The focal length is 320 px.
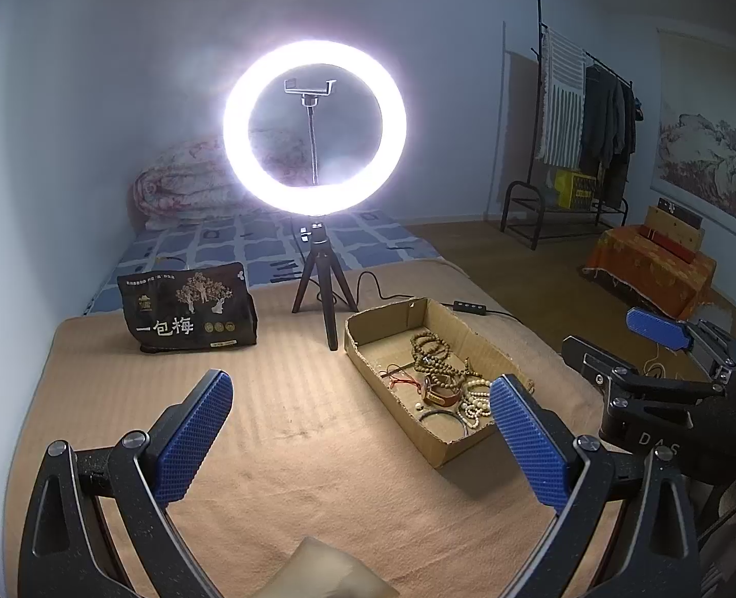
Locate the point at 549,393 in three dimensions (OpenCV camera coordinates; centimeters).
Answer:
(28.9, 15.3, 42.8)

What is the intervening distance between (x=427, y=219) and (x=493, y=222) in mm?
545

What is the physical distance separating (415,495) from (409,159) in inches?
71.59

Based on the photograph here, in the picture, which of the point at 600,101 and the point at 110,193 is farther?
the point at 600,101

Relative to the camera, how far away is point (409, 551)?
9.66 inches

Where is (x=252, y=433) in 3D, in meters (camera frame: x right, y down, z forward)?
(-0.148, 0.175, 0.362)

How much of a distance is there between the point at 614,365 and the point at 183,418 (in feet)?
0.618

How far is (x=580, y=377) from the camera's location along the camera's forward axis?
454 millimetres

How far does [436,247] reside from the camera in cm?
172.8

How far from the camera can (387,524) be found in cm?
27.3

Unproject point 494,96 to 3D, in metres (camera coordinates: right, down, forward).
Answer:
(0.871, -1.356, 1.687)

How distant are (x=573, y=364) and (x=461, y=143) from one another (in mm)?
2028

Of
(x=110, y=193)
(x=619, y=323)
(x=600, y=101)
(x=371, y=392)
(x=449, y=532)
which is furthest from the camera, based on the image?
(x=600, y=101)

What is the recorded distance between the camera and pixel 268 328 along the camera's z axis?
55.0cm

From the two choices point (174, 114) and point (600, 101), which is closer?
point (174, 114)

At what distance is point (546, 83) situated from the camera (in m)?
1.339

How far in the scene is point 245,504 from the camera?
277 mm

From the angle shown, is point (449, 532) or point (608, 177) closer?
point (449, 532)

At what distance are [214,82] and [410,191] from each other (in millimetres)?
1313

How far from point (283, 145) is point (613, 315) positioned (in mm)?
1643

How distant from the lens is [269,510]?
0.275 metres

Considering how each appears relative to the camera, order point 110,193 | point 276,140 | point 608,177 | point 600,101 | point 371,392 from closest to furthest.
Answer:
point 371,392, point 110,193, point 276,140, point 600,101, point 608,177

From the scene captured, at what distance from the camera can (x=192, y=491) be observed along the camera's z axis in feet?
0.904
